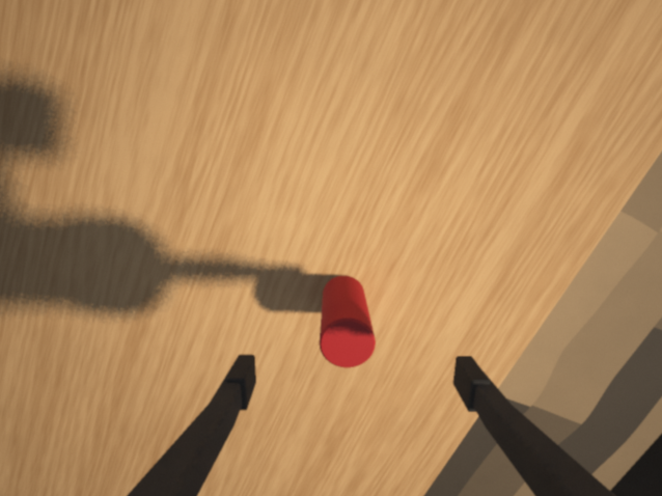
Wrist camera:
What distance is point 541,52 from the camera at?
A) 11 cm
B) 32 cm
C) 19 cm
C) 19 cm
What distance is point 535,352 from the camera at?
A) 36 cm
B) 24 cm
C) 16 cm
B) 24 cm
What distance is the cylinder at 346,324 from the camera at?
A) 9 cm
B) 16 cm
C) 28 cm
B) 16 cm
What distance is point 390,94 from the camera at?
A) 19 cm
B) 8 cm
C) 13 cm
D) 29 cm
A) 19 cm
What distance is point 551,14 from the camera at?
A) 18 cm
B) 12 cm
A) 18 cm
What distance is point 118,279 from the camera at?
A) 32 cm
B) 22 cm
B) 22 cm
Calculate the distance from the cylinder at 346,324 to point 551,14.
A) 12 cm
B) 20 cm
B) 20 cm
How far away from the viewer does point 645,203 sit?
A) 13 cm
B) 21 cm
B) 21 cm
